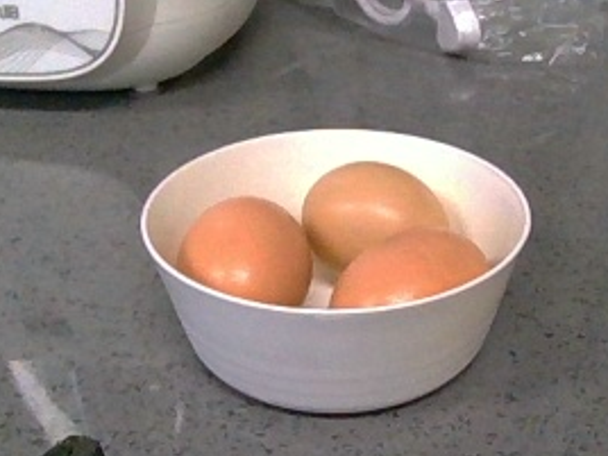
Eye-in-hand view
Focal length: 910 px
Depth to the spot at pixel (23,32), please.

Its depth is about 44.9 centimetres.

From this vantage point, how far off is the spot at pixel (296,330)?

Around 23.4 centimetres.

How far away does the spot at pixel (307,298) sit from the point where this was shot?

Its depth is about 30.6 centimetres.

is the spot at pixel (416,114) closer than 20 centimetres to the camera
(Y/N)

N

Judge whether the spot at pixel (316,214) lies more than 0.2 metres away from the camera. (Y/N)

Y

